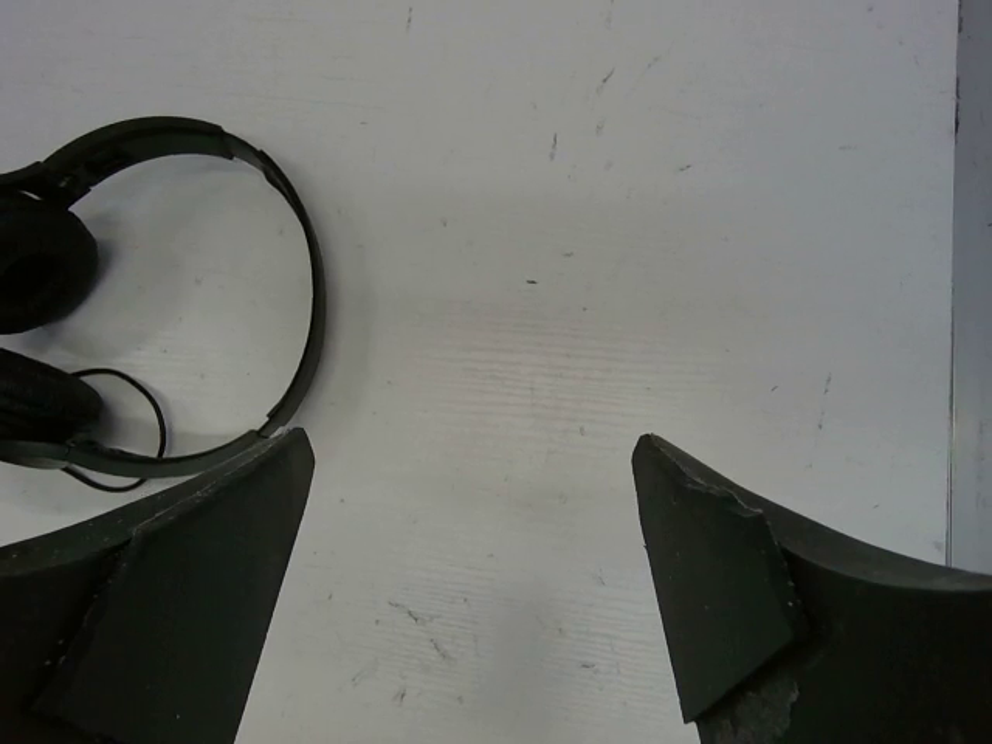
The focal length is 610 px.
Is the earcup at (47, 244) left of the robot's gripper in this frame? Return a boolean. true
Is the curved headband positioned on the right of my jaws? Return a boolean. false
